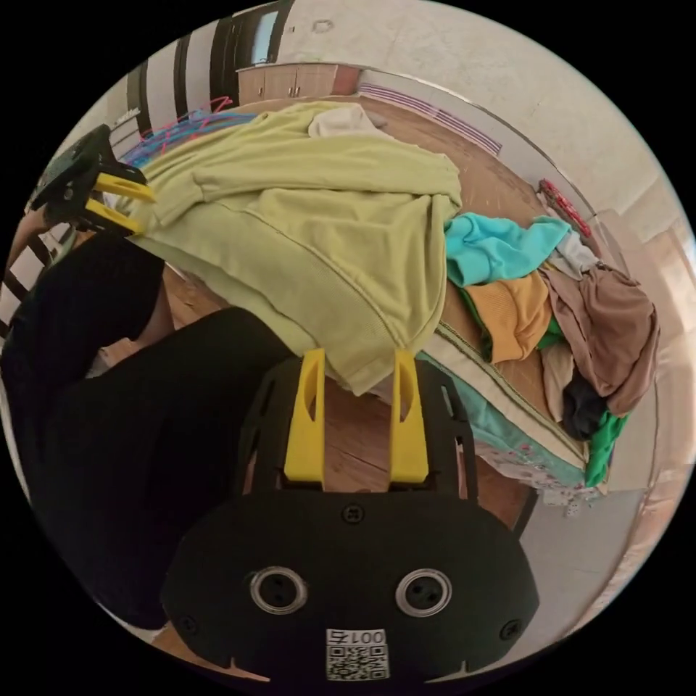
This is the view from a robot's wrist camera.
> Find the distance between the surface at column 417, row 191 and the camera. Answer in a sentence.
In this image, the depth of the surface at column 417, row 191 is roughly 261 millimeters.
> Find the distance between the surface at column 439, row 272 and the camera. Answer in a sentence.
In this image, the depth of the surface at column 439, row 272 is roughly 213 millimeters.
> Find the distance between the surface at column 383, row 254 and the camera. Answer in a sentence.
In this image, the depth of the surface at column 383, row 254 is roughly 200 millimeters.
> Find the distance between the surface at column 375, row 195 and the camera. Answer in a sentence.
In this image, the depth of the surface at column 375, row 195 is roughly 247 millimeters.
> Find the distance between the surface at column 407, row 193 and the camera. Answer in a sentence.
In this image, the depth of the surface at column 407, row 193 is roughly 263 millimeters.
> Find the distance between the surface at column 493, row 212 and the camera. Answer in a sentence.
In this image, the depth of the surface at column 493, row 212 is roughly 409 millimeters.
